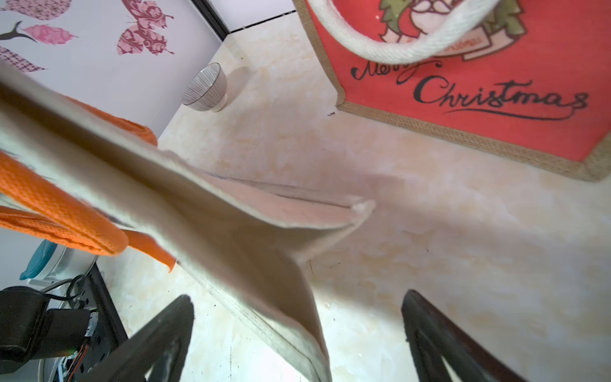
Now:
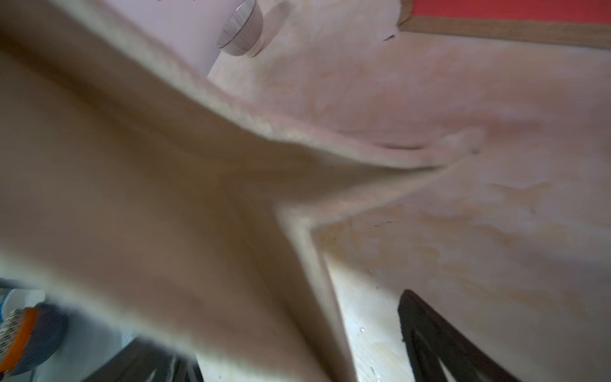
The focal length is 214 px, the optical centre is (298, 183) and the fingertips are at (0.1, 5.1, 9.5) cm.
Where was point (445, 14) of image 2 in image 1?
[367, 105]
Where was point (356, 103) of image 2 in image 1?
[309, 164]
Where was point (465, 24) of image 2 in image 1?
[379, 113]
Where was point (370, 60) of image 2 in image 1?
[318, 130]
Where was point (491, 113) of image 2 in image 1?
[400, 178]
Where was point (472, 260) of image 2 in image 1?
[396, 288]
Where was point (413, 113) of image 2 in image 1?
[351, 175]
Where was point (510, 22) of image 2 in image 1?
[405, 117]
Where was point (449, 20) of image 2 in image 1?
[370, 109]
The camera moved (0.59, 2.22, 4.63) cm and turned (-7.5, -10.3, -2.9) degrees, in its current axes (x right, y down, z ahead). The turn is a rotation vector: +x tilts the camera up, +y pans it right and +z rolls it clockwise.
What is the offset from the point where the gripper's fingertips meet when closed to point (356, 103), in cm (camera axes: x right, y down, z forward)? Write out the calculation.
Same point in image 1: (309, 164)
Lens distortion: small, but non-square pixels can throw off triangulation
Estimated depth ≈ 24.2 cm
Right of the camera ≈ 6.6 cm
Down from the camera ≈ -8.4 cm
Offset = (right, down, depth) - fingertips = (6.6, -8.4, 24.2) - (0.1, 5.1, 9.5) = (6.5, -13.5, 14.7) cm
Would the fingertips close on that exact spot? no
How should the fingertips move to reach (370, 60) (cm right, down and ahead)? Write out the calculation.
Same point in image 1: (318, 130)
Lens distortion: small, but non-square pixels can throw off triangulation
Estimated depth ≈ 25.2 cm
Right of the camera ≈ 8.5 cm
Down from the camera ≈ -13.5 cm
Offset = (right, down, depth) - fingertips = (8.5, -13.5, 25.2) - (0.1, 5.1, 9.5) = (8.4, -18.6, 15.7) cm
Would the fingertips close on that exact spot? no
